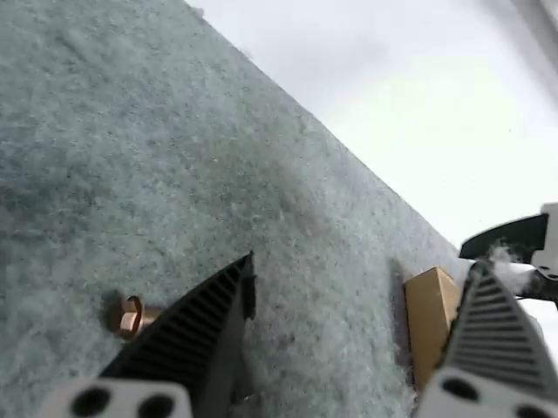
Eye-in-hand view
farther target (the spot at (297,300), the spot at (330,85)) ... spot at (330,85)
camera depth of the spot at (322,37) (meters) ... 0.415
sensor-to-spot at (474,244) distance (meters) ... 0.257
the spot at (278,37) camera distance (meters) ... 0.419
